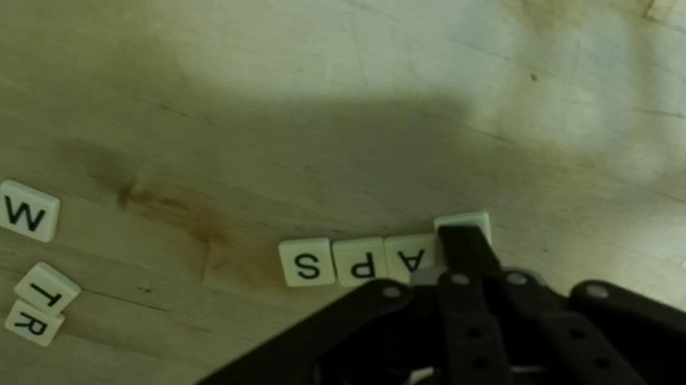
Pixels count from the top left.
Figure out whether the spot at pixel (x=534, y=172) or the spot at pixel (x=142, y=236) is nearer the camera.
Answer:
the spot at pixel (x=534, y=172)
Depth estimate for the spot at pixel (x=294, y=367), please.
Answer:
93 mm
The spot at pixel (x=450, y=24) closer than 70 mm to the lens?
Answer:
no
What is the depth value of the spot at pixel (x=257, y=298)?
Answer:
194 mm
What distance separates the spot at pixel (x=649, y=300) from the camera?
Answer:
113 mm
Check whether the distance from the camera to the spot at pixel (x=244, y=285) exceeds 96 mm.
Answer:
yes
